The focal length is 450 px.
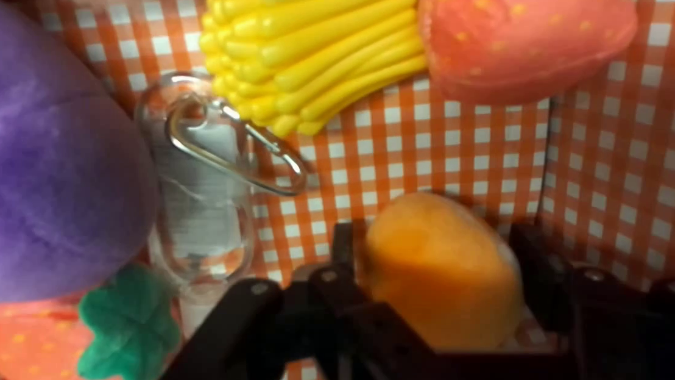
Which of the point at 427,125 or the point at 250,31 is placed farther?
the point at 427,125

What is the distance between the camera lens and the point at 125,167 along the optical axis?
0.451ft

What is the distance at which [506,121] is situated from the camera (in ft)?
0.533

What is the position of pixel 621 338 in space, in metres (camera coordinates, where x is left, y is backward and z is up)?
(-0.057, -0.089, -0.030)

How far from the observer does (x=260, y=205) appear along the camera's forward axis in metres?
0.172

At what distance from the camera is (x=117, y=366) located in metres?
0.144

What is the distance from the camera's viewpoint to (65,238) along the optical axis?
122 millimetres

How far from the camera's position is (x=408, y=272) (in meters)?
0.138

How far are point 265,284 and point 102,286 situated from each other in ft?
0.214

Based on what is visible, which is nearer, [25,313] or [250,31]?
[250,31]

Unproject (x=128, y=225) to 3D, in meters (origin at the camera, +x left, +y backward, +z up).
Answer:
(0.064, -0.138, -0.011)

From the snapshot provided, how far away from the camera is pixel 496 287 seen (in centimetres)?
13.3

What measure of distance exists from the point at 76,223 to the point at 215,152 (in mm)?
49

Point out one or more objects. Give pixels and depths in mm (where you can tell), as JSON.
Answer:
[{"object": "purple toy", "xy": [45, 156], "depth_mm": 119}, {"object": "strawberry", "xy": [526, 33], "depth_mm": 108}, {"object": "clear bottle", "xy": [197, 216]}, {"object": "orange ball", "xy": [441, 277], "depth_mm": 134}, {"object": "metal clip", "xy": [209, 161], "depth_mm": 154}]

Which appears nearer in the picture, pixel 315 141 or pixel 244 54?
pixel 244 54

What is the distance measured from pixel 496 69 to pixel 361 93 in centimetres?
4.1

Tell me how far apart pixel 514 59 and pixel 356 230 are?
0.090 metres

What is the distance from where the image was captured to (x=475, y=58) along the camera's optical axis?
0.113m
